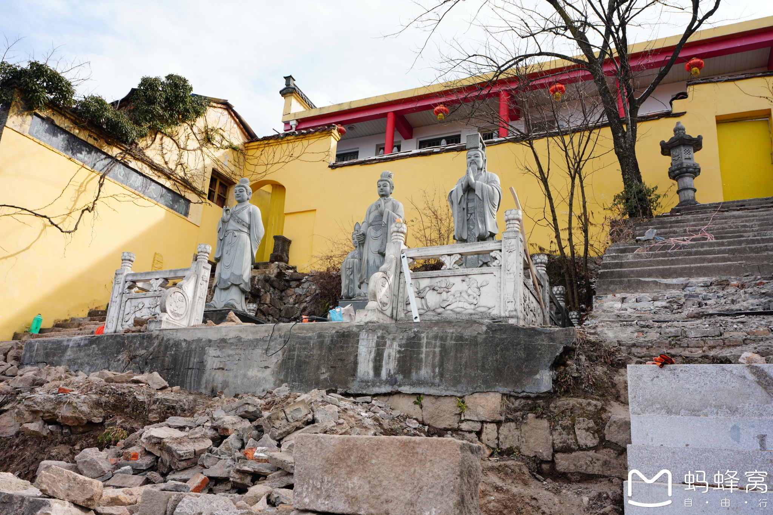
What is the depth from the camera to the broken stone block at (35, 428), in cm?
544.1
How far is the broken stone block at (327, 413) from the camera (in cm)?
448.8
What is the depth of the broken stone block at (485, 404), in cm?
500.0
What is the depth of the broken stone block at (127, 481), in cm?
412.1
